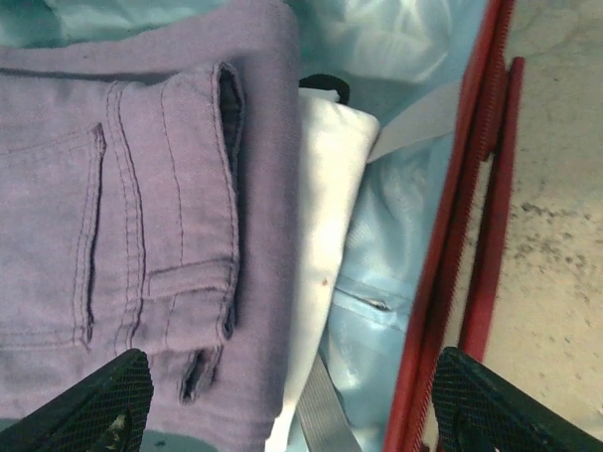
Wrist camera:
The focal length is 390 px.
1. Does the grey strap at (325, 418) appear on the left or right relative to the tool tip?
Right
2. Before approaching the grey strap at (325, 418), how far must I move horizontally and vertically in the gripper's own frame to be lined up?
0.7 in right and 4.1 in down
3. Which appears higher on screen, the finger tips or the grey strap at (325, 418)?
The finger tips
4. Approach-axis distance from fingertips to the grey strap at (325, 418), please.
Roughly 2.6 in
